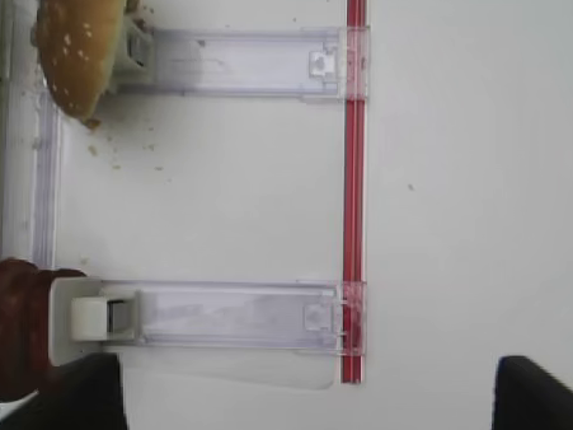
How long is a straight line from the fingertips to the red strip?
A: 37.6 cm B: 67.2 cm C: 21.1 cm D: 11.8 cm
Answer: C
